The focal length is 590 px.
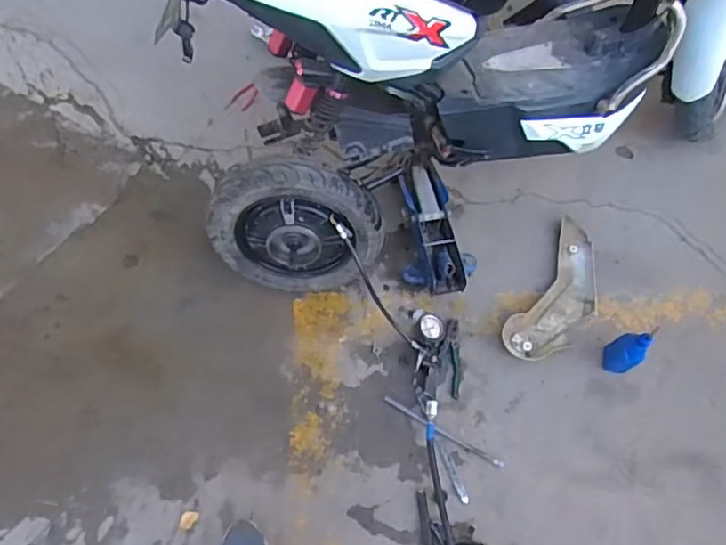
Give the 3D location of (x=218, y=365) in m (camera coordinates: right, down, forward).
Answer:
(-0.348, 0.224, 1.433)

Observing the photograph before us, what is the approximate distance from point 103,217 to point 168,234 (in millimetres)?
186

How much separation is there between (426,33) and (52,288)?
1.11 m

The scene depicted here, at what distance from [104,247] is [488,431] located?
1.06 meters

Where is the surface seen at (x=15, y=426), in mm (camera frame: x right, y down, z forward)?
(-806, 356, 1380)

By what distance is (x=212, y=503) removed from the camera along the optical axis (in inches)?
51.85

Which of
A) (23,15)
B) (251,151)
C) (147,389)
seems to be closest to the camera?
(147,389)

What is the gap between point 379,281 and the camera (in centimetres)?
150.3

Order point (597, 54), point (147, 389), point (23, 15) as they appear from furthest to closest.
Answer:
point (23, 15) → point (147, 389) → point (597, 54)

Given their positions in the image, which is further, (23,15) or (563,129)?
(23,15)

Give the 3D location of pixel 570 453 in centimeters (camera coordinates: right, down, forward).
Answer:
(47.1, 41.1, 134.9)

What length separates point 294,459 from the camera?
134.7 centimetres

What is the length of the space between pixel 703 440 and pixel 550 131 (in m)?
0.78

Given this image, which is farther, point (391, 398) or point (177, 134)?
point (177, 134)

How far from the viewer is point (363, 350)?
143.4cm

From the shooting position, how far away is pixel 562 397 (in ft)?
4.58

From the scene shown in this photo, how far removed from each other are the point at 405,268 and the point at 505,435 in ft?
1.50

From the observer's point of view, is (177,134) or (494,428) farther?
(177,134)

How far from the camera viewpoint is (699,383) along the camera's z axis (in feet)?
4.54

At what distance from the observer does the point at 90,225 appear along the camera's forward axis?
155.7 cm

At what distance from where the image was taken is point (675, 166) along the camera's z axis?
5.262 feet

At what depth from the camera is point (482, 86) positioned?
4.135 feet

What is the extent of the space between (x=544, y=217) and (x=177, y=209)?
0.96 meters
